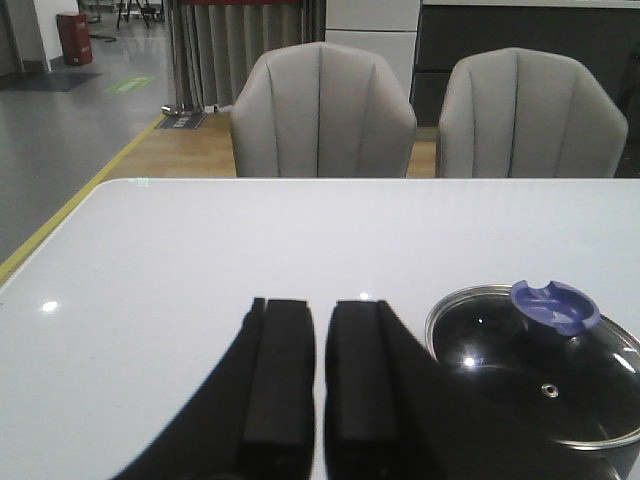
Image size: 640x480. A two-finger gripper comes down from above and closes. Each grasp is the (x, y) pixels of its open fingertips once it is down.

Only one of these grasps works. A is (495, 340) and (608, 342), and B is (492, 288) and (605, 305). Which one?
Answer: A

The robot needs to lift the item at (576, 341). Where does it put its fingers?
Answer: [[490, 323], [612, 349]]

